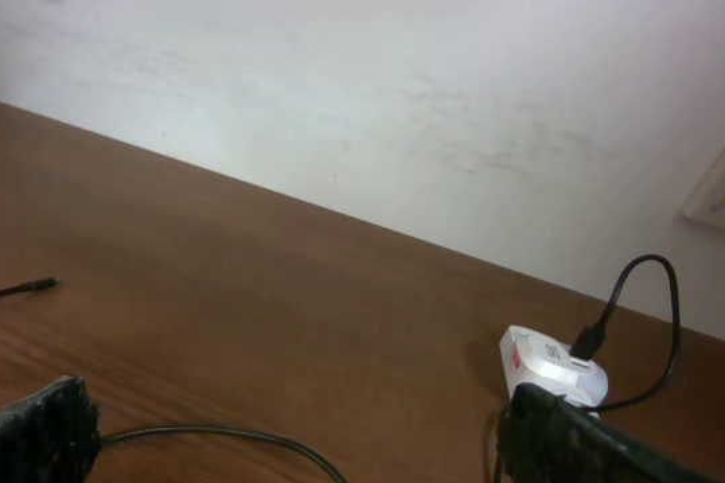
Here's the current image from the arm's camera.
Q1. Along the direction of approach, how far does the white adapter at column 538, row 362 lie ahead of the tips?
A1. About 19.6 cm

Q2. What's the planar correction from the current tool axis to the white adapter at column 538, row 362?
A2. Right 18.1 cm; down 15.4 cm

